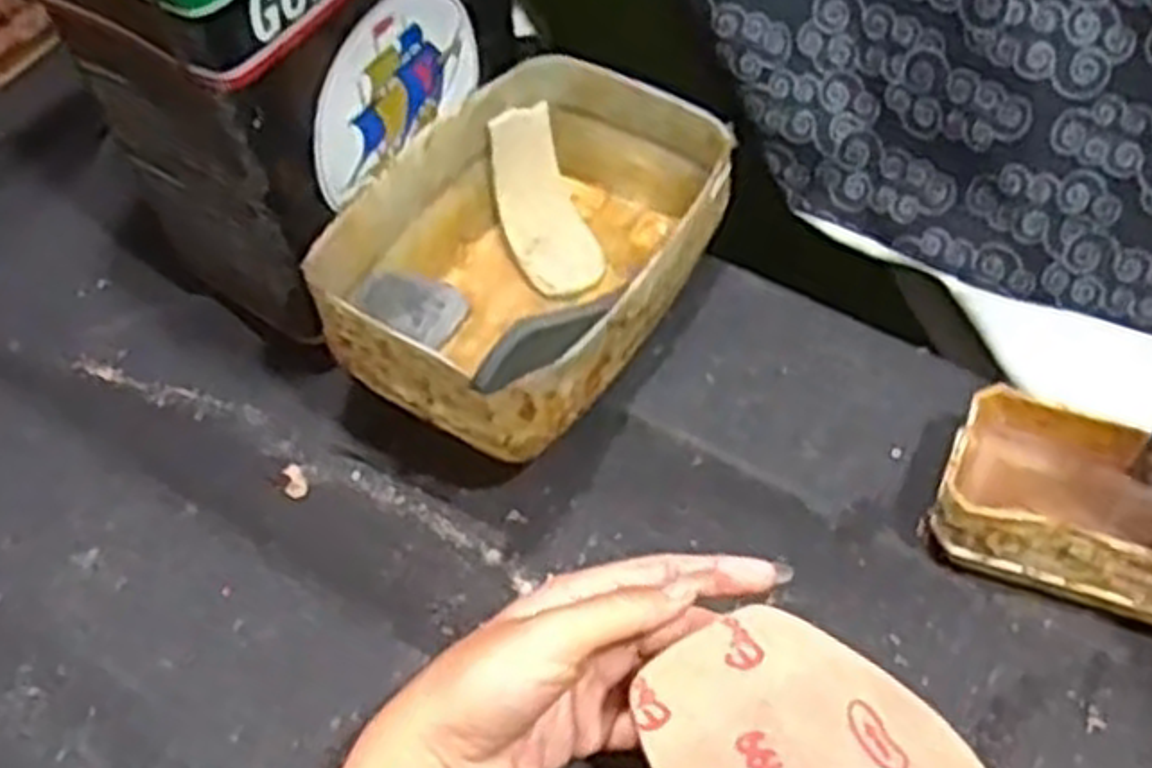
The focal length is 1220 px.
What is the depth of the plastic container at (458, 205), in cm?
53.8
